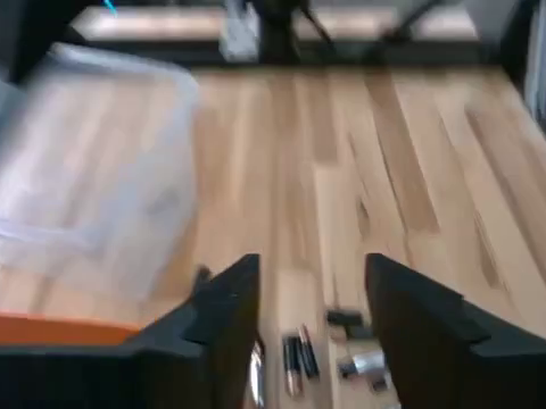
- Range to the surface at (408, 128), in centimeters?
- 49.9 centimeters
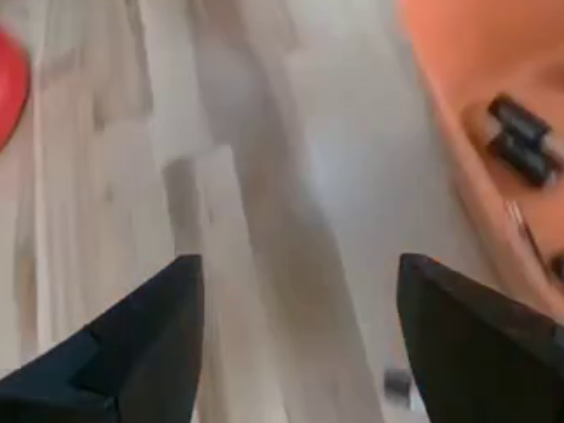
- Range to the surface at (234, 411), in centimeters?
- 27.8 centimeters
